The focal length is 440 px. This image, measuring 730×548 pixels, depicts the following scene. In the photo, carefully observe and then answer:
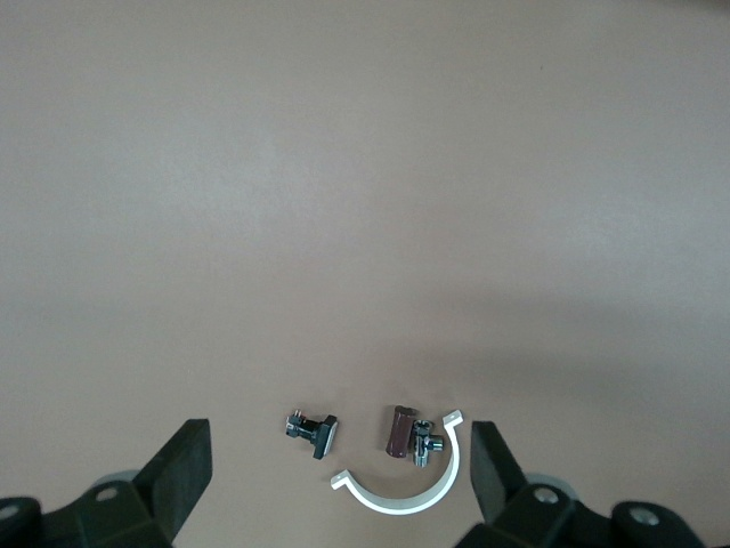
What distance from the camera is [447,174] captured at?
568 millimetres

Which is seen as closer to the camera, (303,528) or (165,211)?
(165,211)

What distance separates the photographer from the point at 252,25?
0.555 m

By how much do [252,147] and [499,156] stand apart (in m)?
0.317

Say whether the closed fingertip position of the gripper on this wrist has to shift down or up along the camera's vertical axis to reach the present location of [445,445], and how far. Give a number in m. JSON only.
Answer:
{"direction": "down", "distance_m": 0.166}

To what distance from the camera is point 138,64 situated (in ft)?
1.845

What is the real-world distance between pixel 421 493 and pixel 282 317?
310 mm

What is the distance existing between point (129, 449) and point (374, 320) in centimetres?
39.1

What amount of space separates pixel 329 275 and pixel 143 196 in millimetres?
266

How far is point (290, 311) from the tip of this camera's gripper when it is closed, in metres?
0.437

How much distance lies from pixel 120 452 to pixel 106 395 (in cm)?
8.4

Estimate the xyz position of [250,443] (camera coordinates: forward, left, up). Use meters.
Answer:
(0.611, 0.164, -0.228)

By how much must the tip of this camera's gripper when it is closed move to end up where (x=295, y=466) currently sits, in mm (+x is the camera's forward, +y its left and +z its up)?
(448, 91, -198)

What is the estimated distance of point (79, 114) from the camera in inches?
22.45

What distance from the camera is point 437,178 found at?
0.569 m

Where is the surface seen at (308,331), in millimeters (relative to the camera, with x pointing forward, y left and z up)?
(593, 80, -71)

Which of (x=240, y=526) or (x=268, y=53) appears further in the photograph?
(x=240, y=526)

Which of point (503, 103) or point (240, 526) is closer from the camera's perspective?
point (503, 103)

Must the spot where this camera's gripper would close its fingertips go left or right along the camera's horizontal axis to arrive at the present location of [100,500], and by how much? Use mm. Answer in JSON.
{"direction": "left", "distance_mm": 51}

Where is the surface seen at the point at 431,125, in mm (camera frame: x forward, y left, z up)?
(562, -80, 196)

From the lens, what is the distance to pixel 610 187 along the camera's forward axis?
0.565m

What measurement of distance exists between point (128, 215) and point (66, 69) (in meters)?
0.199

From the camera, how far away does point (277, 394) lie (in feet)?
1.979

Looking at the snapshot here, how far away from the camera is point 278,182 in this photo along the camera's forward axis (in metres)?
0.574

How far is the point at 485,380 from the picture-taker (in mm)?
594
